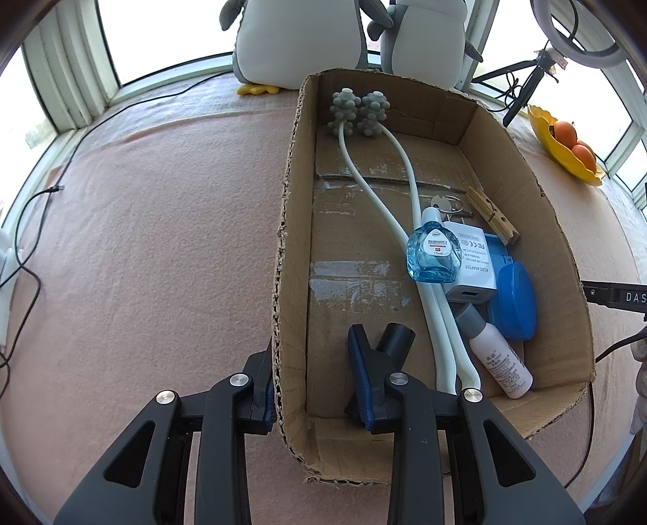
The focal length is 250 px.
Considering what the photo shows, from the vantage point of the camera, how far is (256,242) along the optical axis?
15.8cm

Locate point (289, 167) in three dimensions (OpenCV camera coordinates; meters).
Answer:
(-0.013, -0.044, 0.102)

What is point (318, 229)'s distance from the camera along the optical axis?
0.525 feet

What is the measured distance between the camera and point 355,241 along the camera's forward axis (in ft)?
0.515

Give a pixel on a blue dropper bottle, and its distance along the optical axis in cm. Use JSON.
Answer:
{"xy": [433, 257], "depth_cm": 11.6}

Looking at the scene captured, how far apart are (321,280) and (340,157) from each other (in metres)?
0.107

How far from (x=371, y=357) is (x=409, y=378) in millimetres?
20

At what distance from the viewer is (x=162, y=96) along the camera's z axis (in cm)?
26.9

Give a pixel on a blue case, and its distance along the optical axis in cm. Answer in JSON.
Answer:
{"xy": [516, 299], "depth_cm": 10.5}

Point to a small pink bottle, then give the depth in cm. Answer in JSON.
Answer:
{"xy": [500, 364], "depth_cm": 10.7}

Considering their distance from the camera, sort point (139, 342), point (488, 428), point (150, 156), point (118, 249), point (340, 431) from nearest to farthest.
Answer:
point (488, 428) < point (340, 431) < point (139, 342) < point (118, 249) < point (150, 156)

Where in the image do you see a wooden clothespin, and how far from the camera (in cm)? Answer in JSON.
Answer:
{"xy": [491, 216], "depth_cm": 15.9}

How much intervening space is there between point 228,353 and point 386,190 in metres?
0.154

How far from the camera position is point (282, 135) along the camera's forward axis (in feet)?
0.686

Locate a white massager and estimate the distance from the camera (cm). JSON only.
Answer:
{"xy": [383, 210], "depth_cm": 15.2}

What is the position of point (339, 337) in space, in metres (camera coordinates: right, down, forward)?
(0.010, 0.036, 0.130)

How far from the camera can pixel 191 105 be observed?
0.807 ft

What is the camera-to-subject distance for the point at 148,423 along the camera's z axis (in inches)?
2.04

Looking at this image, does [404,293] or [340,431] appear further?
[404,293]

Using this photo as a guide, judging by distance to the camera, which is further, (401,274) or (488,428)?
(401,274)

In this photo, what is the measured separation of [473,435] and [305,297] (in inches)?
3.98

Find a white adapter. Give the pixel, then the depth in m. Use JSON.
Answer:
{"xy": [473, 279], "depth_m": 0.122}

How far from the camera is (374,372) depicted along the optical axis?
0.084m
